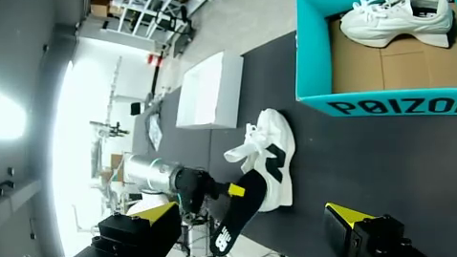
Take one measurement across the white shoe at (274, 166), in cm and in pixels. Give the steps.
Actual size ≈ 22.8 cm
Endpoints: (247, 125), (292, 194)
Size in pixels = sqrt((292 - 247)^2 + (194 - 125)^2) = 82 px
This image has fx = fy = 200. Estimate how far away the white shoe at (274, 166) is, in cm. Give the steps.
Depth = focal length * actual size / size in pixels = 200 * 22.8 / 82 = 55.6 cm
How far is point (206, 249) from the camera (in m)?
2.043
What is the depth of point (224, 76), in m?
0.716
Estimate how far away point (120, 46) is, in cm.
381.6
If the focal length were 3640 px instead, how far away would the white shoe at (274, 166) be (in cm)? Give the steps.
Depth = focal length * actual size / size in pixels = 3640 * 22.8 / 82 = 1012.1 cm
